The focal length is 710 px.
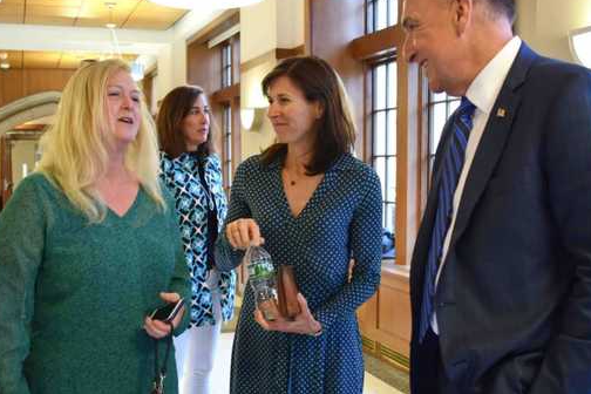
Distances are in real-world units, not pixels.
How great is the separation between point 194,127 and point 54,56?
11.3 m

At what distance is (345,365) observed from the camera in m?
2.06

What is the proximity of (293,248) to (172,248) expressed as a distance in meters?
0.39

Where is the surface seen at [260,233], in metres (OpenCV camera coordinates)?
(-0.10, 0.11, 2.12)

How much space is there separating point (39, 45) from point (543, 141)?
1086 centimetres

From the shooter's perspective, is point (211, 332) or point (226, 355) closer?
point (211, 332)

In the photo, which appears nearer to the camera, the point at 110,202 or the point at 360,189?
the point at 110,202

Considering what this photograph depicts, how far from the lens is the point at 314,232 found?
80.9 inches

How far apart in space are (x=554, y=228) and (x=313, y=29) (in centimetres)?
486

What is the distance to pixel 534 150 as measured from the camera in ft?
4.36

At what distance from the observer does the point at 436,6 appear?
1.50 meters

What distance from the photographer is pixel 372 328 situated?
5.44m

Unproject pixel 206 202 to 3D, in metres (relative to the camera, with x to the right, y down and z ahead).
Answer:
(-0.37, 0.02, 2.98)

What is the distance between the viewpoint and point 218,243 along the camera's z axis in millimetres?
2250

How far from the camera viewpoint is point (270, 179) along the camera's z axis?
2.16 meters

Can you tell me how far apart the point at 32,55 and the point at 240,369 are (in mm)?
12346

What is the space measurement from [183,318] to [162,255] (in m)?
0.21

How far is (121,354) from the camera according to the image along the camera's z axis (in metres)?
1.67

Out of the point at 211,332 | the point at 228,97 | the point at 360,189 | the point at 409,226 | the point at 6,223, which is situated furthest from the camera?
the point at 228,97

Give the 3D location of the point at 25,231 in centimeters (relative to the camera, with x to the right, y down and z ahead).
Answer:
(-60, 8, 157)

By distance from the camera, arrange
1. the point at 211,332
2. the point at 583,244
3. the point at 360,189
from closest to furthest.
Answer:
the point at 583,244 < the point at 360,189 < the point at 211,332

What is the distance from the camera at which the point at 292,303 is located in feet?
6.25
